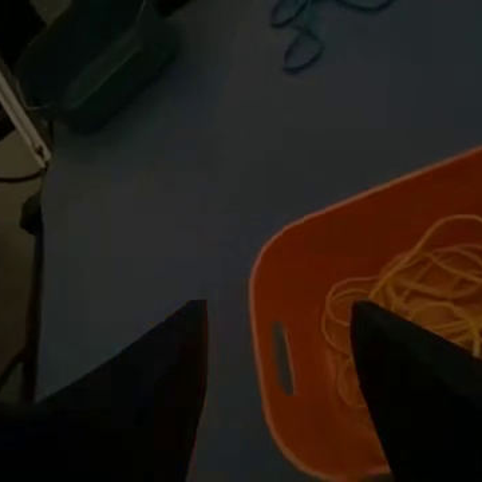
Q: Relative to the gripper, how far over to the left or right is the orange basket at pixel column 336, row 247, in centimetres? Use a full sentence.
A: With respect to the gripper tips, the lateral displacement of the orange basket at pixel column 336, row 247 is 3.3 centimetres to the right.
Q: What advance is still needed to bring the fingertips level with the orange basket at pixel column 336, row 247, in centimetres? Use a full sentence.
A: Depth-wise, along the approach, the orange basket at pixel column 336, row 247 lies in front of the fingers by 9.4 centimetres.
